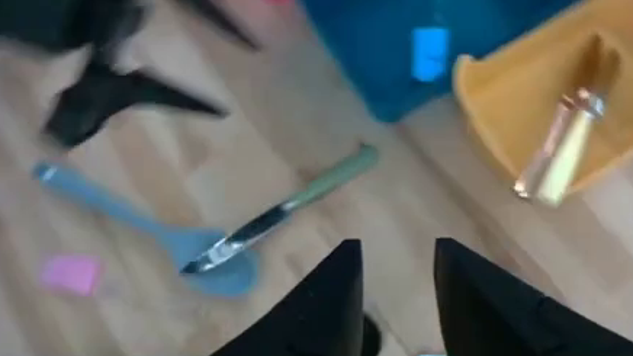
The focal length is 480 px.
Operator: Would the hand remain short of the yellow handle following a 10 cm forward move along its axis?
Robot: Yes.
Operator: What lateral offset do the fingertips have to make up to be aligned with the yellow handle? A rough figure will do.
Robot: Right 15 cm.
